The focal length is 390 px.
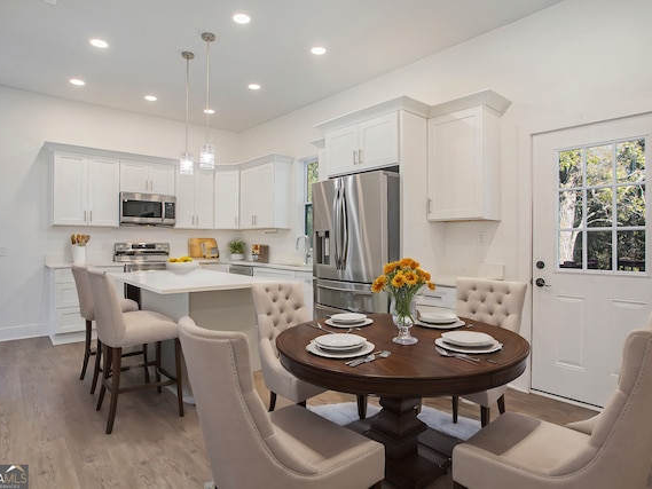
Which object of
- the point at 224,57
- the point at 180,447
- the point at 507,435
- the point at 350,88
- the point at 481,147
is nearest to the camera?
the point at 507,435

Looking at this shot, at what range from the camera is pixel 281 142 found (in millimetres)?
5993

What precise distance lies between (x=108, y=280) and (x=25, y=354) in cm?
265

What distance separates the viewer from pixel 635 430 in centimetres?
114

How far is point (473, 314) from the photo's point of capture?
263 centimetres

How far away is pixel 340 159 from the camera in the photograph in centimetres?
408

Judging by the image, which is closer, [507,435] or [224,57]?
[507,435]

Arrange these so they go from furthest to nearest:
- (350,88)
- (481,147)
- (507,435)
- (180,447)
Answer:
(350,88)
(481,147)
(180,447)
(507,435)

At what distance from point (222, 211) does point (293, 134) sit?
1.70m

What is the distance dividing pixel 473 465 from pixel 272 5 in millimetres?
3363

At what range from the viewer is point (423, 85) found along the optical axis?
4.08 m

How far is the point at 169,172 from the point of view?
587 cm

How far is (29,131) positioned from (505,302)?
5.82 meters

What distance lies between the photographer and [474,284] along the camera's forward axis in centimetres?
267

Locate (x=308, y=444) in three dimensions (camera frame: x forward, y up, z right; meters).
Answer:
(1.45, -0.74, -0.06)

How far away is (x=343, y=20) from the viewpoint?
3357 mm

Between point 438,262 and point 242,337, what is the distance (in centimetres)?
297

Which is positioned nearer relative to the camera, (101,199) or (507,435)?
(507,435)

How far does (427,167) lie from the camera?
3.72 m

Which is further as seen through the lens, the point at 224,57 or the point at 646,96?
the point at 224,57

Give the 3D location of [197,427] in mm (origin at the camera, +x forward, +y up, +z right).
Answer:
(2548, -1194, -836)

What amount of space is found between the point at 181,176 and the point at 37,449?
4.43m

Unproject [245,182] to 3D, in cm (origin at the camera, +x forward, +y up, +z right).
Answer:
(618, 98, -127)
